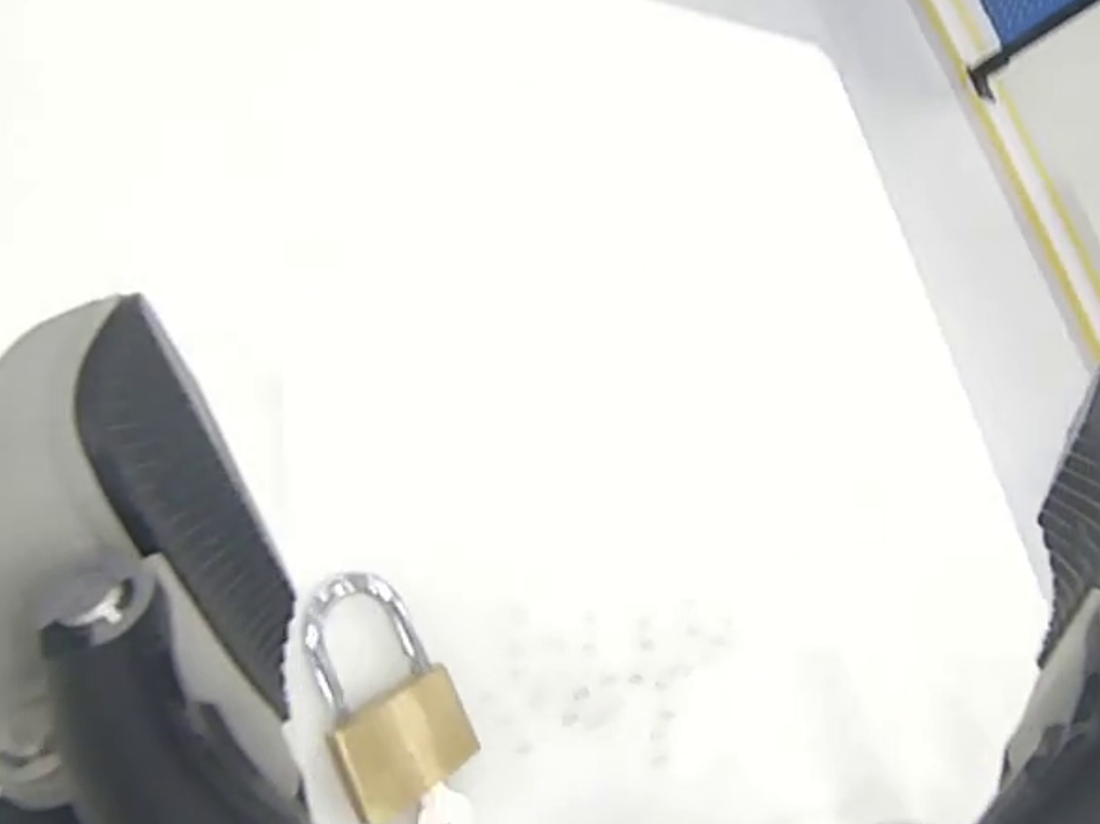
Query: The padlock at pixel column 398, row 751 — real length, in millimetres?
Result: 79
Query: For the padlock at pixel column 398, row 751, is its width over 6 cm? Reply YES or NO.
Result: NO
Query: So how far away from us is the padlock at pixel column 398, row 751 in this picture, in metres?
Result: 0.29
